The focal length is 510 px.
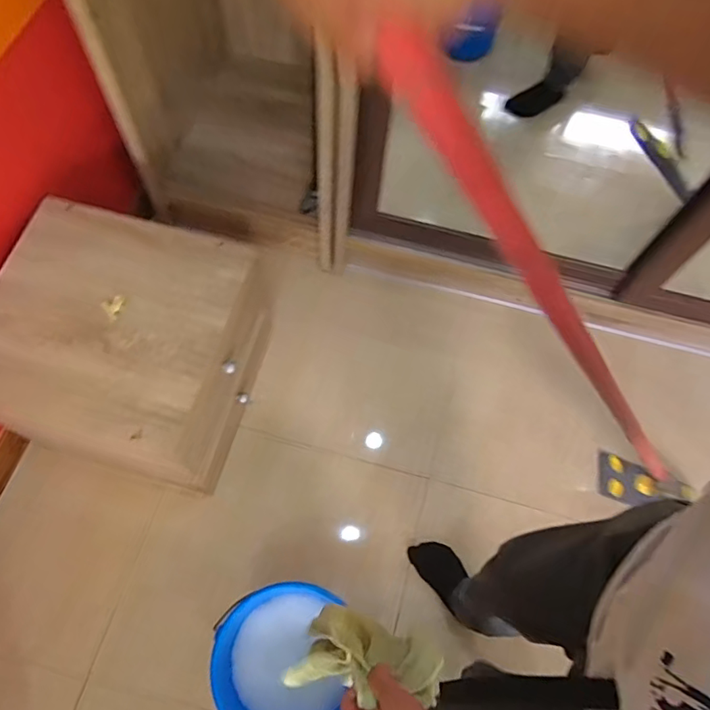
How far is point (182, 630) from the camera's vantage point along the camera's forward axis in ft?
3.357

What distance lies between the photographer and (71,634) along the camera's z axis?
1017 millimetres

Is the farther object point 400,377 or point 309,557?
point 400,377

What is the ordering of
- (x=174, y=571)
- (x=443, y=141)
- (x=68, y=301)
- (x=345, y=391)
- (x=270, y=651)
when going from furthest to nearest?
(x=345, y=391) → (x=174, y=571) → (x=68, y=301) → (x=270, y=651) → (x=443, y=141)

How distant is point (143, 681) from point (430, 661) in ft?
1.917

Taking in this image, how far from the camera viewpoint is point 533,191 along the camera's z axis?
5.535 feet

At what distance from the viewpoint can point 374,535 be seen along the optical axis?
1130 mm

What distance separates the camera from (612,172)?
5.161 feet

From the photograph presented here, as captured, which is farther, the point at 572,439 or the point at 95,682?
the point at 572,439

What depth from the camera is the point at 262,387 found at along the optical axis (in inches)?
47.04

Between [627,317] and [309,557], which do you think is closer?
[309,557]

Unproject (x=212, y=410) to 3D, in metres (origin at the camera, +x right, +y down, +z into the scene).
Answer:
(-0.318, 0.129, 1.137)

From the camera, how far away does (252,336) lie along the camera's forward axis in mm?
1167

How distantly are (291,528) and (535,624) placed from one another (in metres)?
0.600

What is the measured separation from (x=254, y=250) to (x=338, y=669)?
742 millimetres

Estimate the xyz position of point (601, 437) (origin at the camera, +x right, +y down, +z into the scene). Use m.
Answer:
(0.615, 0.213, 1.282)

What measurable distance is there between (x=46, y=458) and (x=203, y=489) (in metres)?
0.363

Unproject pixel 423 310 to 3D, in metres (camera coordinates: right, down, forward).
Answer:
(0.182, -0.110, 1.396)

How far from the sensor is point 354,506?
1.157 metres

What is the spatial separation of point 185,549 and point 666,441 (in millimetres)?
1135

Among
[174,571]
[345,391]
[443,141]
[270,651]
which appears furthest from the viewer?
[345,391]

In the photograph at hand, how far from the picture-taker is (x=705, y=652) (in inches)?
8.16

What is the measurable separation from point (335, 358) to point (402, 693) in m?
0.869
